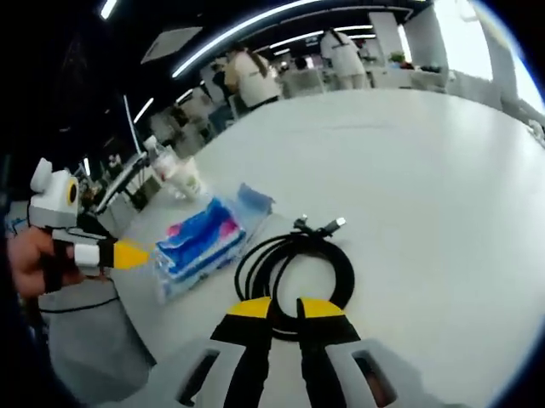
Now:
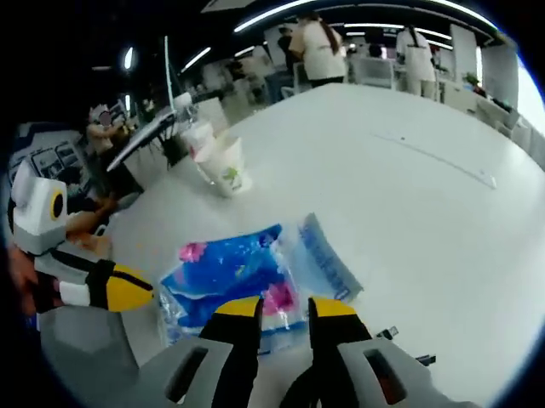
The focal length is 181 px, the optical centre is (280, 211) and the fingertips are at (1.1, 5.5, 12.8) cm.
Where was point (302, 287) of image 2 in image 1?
[242, 217]
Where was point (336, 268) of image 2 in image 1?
[260, 200]
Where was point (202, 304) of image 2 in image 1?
[184, 251]
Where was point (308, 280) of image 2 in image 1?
[245, 212]
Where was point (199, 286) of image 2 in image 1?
[180, 239]
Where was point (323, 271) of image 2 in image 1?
[254, 205]
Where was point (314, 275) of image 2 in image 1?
[249, 209]
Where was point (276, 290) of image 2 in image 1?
[226, 224]
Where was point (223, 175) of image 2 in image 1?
[187, 183]
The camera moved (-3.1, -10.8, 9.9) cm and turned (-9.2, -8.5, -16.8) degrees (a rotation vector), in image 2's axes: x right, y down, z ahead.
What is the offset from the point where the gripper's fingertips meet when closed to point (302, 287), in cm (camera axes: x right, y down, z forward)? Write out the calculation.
Match in image 1: (242, 217)
Lens distortion: small
With the camera's turn undone = (242, 217) rotated by (9.2, 8.5, 16.8) degrees = (273, 181)
Shift in y = 181 - 287 = -106 px
Pixels from centre = 181 - 211 = -30 px
Depth = (focal length * move down - pixels from centre * move ahead) / shift = (181 * (-10.8) - (-30) * 9.9) / (-106) = (-1954.8 - (-297)) / (-106) = -1657.8 / (-106) = 15.6 cm
Right of the camera ≈ 2.0 cm
Down from the camera ≈ 7.0 cm
From the fingertips = (right, down, depth) - fingertips = (2.0, 7.0, 15.6) - (1.1, 5.5, 12.8) = (0.9, 1.5, 2.8) cm
Between the fingers? no
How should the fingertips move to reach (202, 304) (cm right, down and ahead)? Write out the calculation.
Match in image 1: (184, 251)
Lens distortion: too large to triangulate
Depth ≈ 14.4 cm
Right of the camera ≈ -7.5 cm
Down from the camera ≈ 8.9 cm
From the fingertips = (right, down, depth) - fingertips = (-7.5, 8.9, 14.4) - (1.1, 5.5, 12.8) = (-8.6, 3.4, 1.6) cm
Between the fingers? no
